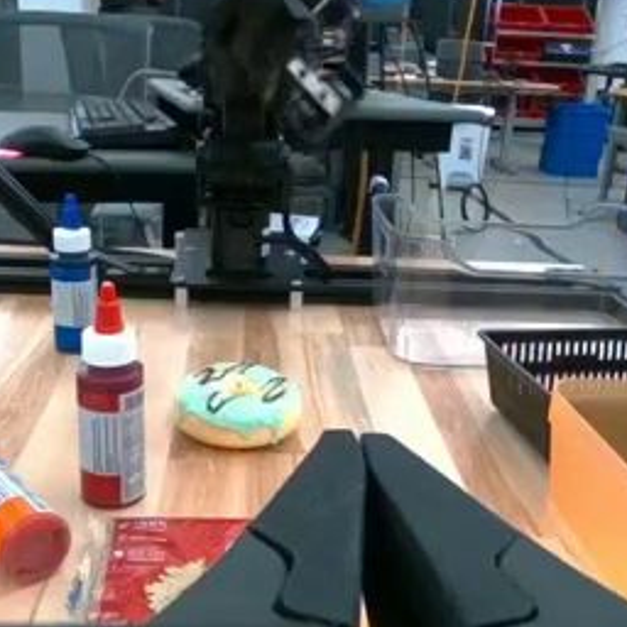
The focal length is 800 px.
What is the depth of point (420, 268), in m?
0.640
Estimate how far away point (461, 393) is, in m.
0.593
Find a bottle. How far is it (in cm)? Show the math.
Position in the image: (106, 371)
Opposite edges: (110, 282), (110, 508)
Apparent span = 508 - 282 = 226 px
Actual span ≈ 12.0 cm
Distance = focal length · actual span / apparent span = 800 · 12.0 / 226 = 42.5 cm
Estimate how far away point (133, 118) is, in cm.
126.2
